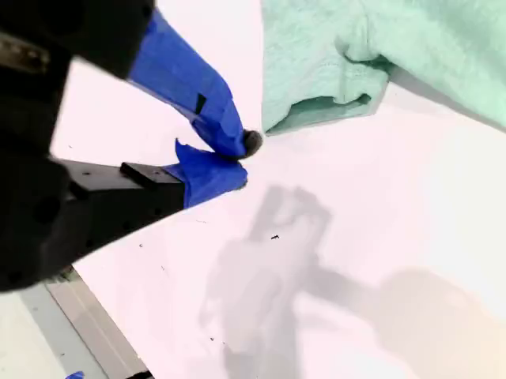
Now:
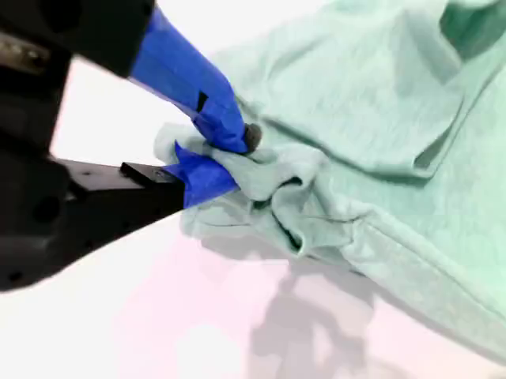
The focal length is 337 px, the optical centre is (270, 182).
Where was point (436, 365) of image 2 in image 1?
[433, 181]
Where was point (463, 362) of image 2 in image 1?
[460, 179]
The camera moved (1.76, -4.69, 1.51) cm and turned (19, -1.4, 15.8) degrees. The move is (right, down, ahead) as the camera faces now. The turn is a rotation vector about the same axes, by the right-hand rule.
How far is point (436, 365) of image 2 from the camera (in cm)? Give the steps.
Match in image 1: (433, 181)
Lens distortion: too large to triangulate
Depth ≈ 13.0 cm
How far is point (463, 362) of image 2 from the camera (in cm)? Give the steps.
Match in image 1: (460, 179)
Lens distortion: too large to triangulate
Depth ≈ 12.4 cm
